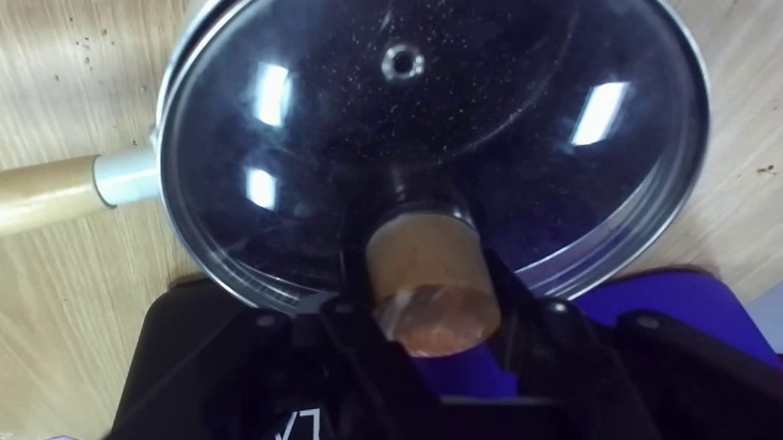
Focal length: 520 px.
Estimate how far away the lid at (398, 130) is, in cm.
14.9
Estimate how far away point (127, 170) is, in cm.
20.5
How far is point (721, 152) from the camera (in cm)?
27.9
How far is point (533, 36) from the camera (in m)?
0.136
